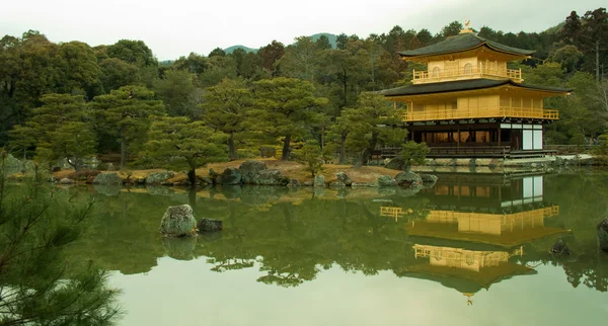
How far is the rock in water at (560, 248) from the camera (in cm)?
839.8
